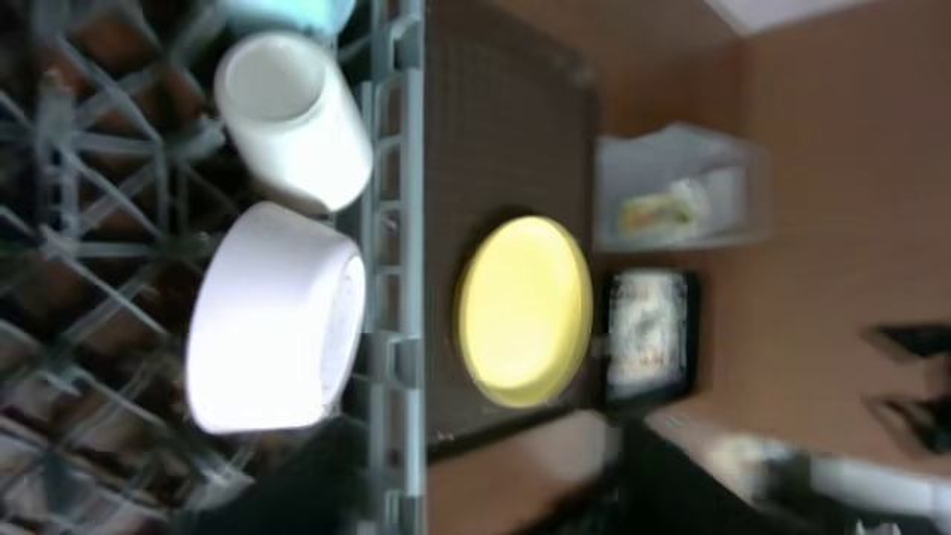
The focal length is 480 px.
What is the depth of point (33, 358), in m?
0.24
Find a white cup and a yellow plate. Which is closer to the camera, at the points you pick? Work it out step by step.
White cup: at (283, 89), depth ≈ 22.2 cm
Yellow plate: at (523, 318), depth ≈ 49.4 cm
Compare the depths: 22.2 < 49.4
Closer to the camera: white cup
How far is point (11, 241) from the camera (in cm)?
22.6
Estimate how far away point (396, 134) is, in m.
0.29
